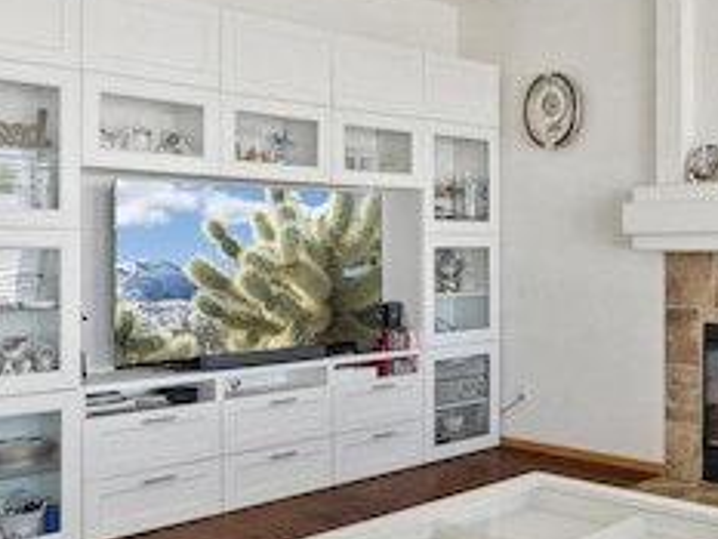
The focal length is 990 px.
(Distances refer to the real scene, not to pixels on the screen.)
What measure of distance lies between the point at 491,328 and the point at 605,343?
0.69 meters

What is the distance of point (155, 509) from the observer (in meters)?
4.20

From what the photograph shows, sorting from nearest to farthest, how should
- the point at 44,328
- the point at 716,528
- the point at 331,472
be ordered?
the point at 716,528, the point at 44,328, the point at 331,472

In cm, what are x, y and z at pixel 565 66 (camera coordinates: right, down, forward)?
(109, -107, 509)

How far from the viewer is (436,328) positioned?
16.9 ft

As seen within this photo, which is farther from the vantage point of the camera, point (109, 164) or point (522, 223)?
point (522, 223)

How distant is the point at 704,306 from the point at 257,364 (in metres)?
2.08

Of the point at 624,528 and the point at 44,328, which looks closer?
the point at 624,528

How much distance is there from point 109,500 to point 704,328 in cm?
267

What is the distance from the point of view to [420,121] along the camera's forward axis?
500 centimetres

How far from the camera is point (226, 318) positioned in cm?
458

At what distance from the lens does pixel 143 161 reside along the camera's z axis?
4.23m

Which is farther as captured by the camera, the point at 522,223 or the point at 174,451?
the point at 522,223

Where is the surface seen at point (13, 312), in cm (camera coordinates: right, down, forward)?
(-120, 16, 397)

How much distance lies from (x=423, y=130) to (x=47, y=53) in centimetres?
180

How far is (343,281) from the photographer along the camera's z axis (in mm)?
4942

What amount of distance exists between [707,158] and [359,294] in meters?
1.83

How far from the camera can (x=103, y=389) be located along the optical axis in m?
4.13

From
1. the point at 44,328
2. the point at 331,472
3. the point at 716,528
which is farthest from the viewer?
the point at 331,472

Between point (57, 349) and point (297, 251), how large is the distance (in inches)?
47.4

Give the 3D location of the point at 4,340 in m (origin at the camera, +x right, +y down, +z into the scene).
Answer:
(-1.22, 0.25, 3.93)

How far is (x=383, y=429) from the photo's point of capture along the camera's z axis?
16.0ft

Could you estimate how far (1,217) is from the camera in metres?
3.84
